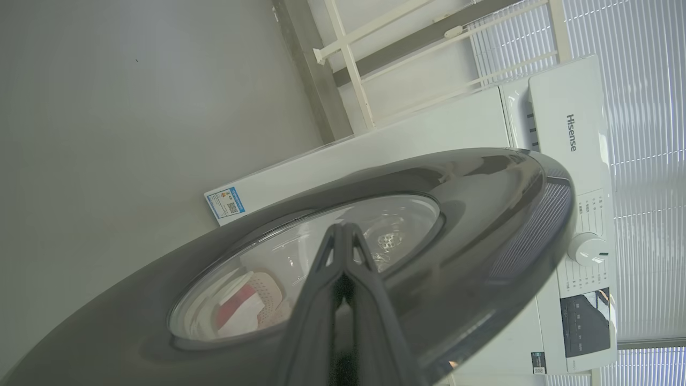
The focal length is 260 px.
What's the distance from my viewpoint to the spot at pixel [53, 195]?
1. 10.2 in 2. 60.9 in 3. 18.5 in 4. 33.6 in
3. 18.5 in
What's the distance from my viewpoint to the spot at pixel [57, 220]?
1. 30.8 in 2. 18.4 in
2. 18.4 in
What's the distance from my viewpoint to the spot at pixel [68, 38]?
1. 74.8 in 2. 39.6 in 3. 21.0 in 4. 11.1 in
3. 21.0 in
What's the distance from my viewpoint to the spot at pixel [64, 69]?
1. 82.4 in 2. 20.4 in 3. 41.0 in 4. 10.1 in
2. 20.4 in
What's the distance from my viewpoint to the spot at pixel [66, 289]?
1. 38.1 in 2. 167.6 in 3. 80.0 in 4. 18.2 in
4. 18.2 in
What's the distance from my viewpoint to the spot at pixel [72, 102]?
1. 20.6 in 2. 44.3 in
1. 20.6 in
